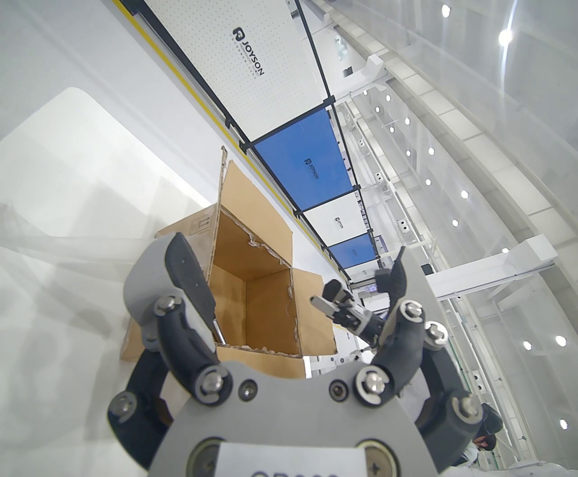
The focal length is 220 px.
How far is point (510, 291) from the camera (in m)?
5.381
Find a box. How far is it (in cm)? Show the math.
Location: (241, 244)
Endpoints: (201, 210), (304, 371)
Span in pixels = √((304 - 201)² + (371 - 210)²) = 191 px
True span ≈ 39.2 cm
Depth = focal length × true span / span in pixels = 220 × 39.2 / 191 = 45.2 cm
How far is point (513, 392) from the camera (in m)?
4.934
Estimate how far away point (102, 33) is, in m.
1.240
